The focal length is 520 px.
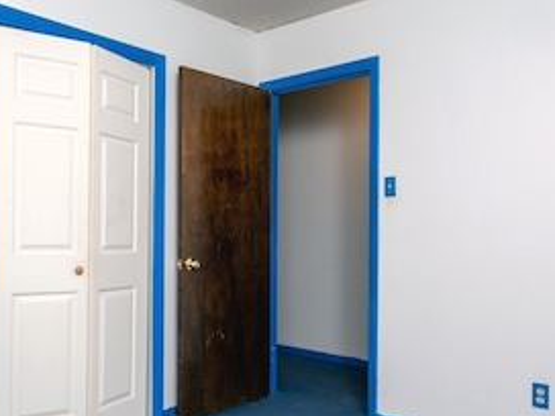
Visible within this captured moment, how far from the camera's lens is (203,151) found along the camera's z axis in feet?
11.0

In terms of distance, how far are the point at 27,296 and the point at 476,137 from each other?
256 cm

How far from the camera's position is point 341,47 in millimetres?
3575

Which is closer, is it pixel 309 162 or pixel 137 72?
pixel 137 72

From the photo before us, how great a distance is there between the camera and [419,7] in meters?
3.25

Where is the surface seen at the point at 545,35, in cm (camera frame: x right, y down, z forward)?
(136, -87, 283)

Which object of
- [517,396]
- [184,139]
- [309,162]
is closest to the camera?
[517,396]

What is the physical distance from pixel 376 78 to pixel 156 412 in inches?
98.7

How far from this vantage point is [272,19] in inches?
150

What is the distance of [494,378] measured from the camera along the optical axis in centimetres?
283

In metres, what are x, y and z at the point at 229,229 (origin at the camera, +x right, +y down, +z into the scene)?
(-0.34, 0.15, 3.50)

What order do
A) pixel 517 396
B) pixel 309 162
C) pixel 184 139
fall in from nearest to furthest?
pixel 517 396
pixel 184 139
pixel 309 162

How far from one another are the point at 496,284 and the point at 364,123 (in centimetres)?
220

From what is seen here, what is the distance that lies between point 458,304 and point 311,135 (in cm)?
249

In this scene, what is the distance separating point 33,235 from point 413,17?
2.53 m

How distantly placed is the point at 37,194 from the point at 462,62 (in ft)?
8.02

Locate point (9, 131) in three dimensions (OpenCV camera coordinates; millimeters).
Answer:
(-1358, -379, 2535)

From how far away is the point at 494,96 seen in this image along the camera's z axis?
2.96m

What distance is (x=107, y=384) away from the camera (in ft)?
9.22

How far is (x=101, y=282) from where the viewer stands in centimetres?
280

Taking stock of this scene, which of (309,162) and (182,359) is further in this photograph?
(309,162)

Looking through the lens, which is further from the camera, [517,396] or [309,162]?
[309,162]

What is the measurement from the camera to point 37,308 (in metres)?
2.56
